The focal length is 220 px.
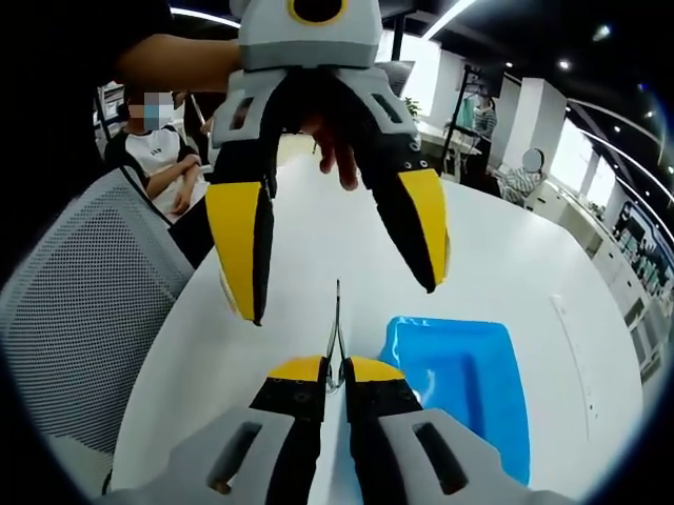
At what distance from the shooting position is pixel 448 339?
17.0cm

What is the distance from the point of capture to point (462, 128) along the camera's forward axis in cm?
132.1

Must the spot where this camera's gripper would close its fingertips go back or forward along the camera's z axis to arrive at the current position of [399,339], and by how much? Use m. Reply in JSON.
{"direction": "forward", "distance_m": 0.043}

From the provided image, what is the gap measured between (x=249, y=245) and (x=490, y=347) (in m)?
0.219

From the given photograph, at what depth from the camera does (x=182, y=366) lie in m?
0.148

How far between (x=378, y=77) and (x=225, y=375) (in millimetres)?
246

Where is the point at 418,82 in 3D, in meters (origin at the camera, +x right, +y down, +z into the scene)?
(1.403, -3.069, 2.824)

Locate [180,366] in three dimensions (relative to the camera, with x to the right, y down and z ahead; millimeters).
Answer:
(-144, 99, 147)

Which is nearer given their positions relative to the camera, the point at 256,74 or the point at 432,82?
the point at 256,74

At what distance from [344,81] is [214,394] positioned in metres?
0.238

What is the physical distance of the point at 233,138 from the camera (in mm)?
76

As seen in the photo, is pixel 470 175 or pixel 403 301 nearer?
pixel 403 301

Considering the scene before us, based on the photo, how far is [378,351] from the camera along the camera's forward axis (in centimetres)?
19.2

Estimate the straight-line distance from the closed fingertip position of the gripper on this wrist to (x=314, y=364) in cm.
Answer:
3.5

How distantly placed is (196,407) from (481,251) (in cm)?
45.0

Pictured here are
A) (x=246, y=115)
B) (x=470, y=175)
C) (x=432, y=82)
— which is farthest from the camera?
(x=432, y=82)

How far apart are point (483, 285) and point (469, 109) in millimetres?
1689

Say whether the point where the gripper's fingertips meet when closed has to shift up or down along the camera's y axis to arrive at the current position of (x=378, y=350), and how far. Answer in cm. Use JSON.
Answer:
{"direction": "down", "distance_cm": 2.5}

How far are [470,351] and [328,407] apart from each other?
14.7cm

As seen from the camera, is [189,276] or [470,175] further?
[470,175]

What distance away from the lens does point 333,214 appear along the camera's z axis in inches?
14.26

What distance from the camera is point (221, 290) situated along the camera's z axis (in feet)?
0.721

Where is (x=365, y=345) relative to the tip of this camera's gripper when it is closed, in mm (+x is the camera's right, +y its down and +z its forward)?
(22, 21, 71)

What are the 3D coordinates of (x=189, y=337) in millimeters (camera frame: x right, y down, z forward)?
(-145, 78, 171)

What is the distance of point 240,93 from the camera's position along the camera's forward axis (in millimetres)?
81

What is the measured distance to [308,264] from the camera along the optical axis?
26.8cm

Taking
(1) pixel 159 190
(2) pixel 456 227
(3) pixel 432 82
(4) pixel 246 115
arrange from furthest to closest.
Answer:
1. (3) pixel 432 82
2. (1) pixel 159 190
3. (2) pixel 456 227
4. (4) pixel 246 115
